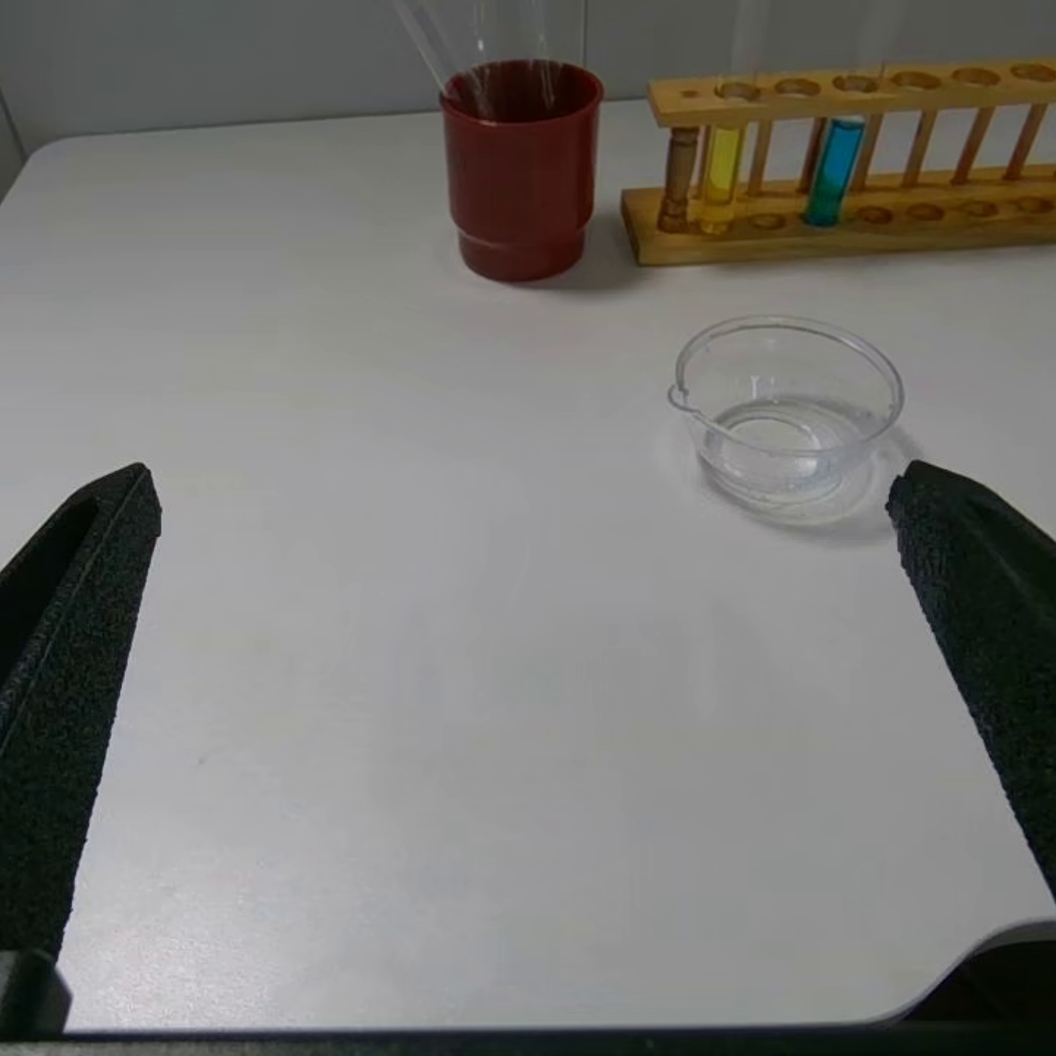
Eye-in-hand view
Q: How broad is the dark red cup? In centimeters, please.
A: 7.3
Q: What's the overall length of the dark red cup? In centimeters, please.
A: 11.4
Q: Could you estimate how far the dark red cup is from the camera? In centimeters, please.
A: 44.6
